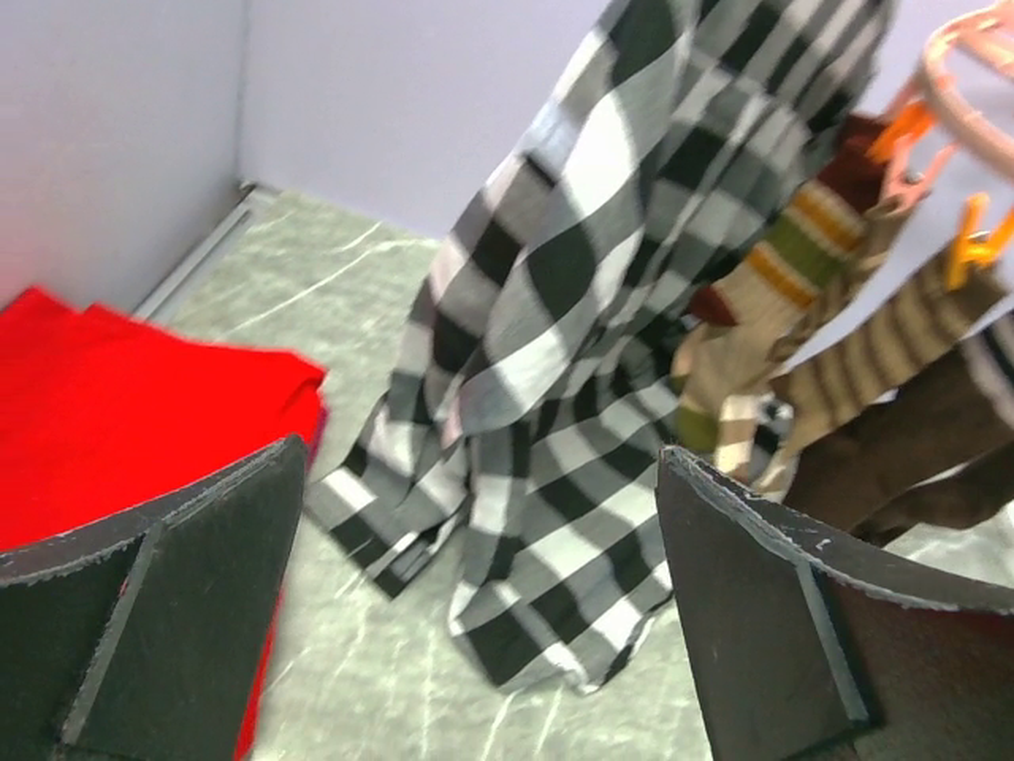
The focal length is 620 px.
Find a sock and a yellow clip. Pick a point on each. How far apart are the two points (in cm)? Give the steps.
Sock: at (913, 328), depth ≈ 41.6 cm
Yellow clip: at (973, 249), depth ≈ 37.2 cm
Offset across the image ≈ 4.5 cm
Depth offset = 41.6 − 37.2 = 4.4 cm
Total distance = √(offset across the image² + depth offset²) = √(4.5² + 4.4²) = 6.3 cm
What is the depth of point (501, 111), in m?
0.633
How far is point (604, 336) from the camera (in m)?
0.508
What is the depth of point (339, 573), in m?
0.424
